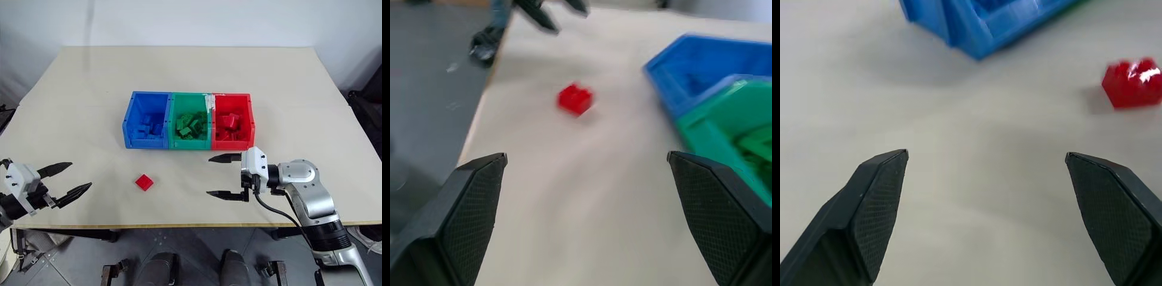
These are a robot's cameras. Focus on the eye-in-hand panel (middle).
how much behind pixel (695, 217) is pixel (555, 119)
0.186 m

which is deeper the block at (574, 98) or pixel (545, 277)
the block at (574, 98)

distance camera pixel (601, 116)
0.276 m

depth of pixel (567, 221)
0.177 m

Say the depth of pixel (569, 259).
0.156 m

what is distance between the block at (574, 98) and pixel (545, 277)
0.178 m

